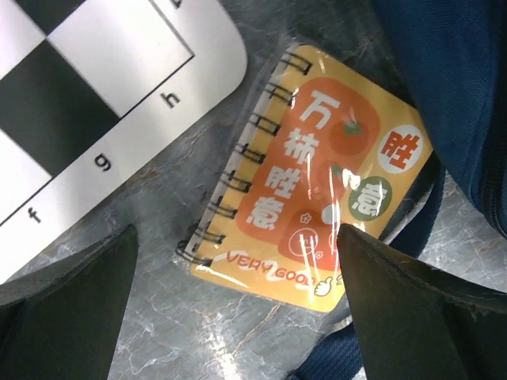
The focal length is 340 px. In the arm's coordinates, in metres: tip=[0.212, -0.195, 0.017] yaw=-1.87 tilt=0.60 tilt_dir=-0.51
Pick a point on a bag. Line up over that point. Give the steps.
Bag: pixel (482, 51)
Going straight down, the gripper lands at: (237, 233)
Error right in the picture ≈ 0.068 m
Error up in the picture ≈ 0.071 m
Picture right, in the arm's axes = (cos(yaw), sin(yaw)) = (cos(-1.87), sin(-1.87)) = (-0.295, -0.956)
Picture up, in the arm's axes = (-sin(yaw), cos(yaw)) = (0.956, -0.295)
Move = error right × picture right + error up × picture up = 0.068 × (-0.295, -0.956) + 0.071 × (0.956, -0.295) = (0.048, -0.086) m
Goal = tip + move = (0.212, -0.195) + (0.048, -0.086) = (0.260, -0.281) m
Distance to move = √(0.048² + (-0.086)²) = 0.098 m
Lined up before the move (within 0.02 m)? 0.098 ≥ 0.02, so no
